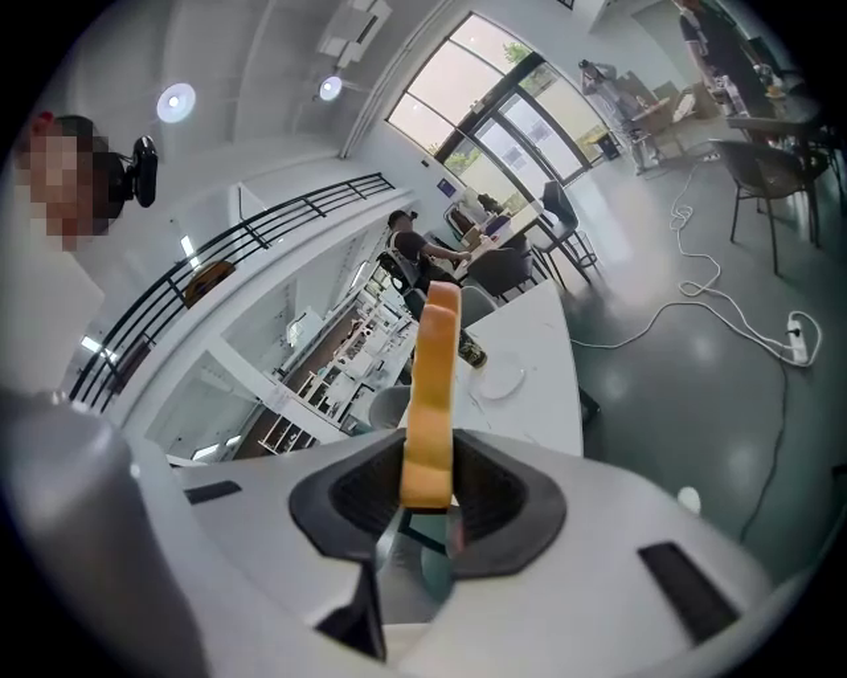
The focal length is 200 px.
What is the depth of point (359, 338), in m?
2.839
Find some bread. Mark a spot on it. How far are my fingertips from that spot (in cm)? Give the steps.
Where the fingertips would meet: pixel (416, 429), depth ~ 10.7 cm
Bread: pixel (429, 391), depth ~ 10.1 cm
Forward = object depth - fingertip depth = 10.1 - 10.7 = -0.6 cm
Right of the fingertips ~ 0.7 cm
Down from the fingertips ~ -2.4 cm
Straight-line distance = sqrt(forward**2 + right**2 + down**2) = sqrt((-0.6)**2 + 0.7**2 + (-2.4)**2) = 2.6 cm
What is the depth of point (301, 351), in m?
2.374
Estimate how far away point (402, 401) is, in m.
1.129
